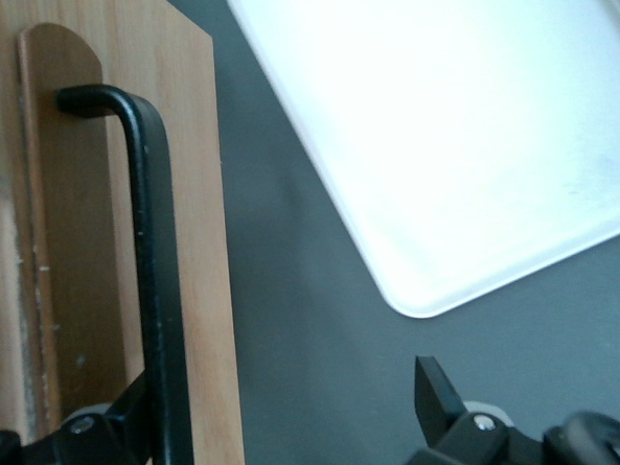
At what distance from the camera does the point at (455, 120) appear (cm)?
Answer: 35.2 cm.
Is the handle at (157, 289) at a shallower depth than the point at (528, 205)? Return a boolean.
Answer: True
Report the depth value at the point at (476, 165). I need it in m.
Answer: About 0.350 m from the camera.
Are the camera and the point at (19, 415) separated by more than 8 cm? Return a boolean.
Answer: True
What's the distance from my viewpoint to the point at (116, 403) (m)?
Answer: 0.111 m or so.
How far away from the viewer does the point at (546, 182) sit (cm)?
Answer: I'd say 33.5 cm.
